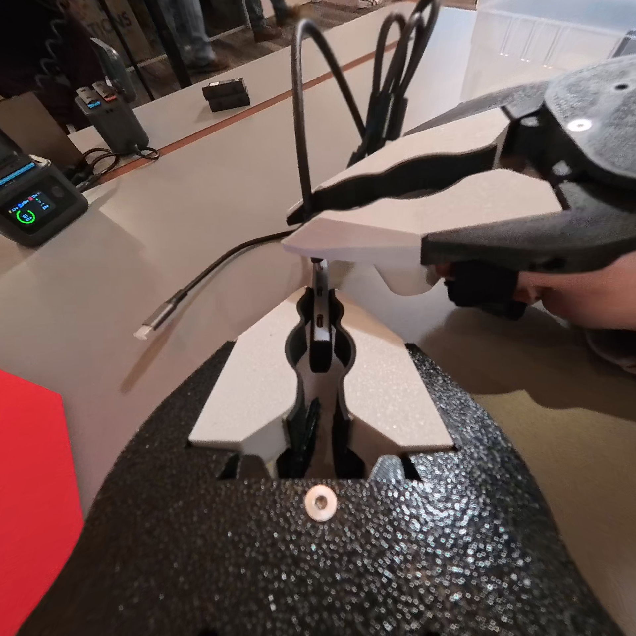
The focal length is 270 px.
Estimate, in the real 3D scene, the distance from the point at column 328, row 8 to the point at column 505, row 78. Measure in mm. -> 4235 mm
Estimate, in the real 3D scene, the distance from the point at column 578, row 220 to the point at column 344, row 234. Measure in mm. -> 73 mm
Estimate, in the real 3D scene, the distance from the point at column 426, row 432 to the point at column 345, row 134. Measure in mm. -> 351 mm
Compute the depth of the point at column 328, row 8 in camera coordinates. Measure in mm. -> 2994 mm
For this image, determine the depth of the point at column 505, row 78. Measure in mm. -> 265 mm
